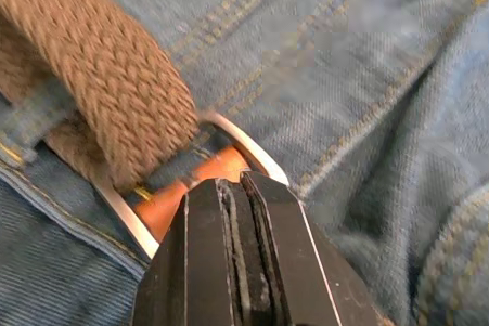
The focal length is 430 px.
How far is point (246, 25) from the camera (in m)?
0.162
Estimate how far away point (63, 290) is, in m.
0.108
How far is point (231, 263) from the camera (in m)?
0.064
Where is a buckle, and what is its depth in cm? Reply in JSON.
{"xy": [226, 164], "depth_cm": 11.3}
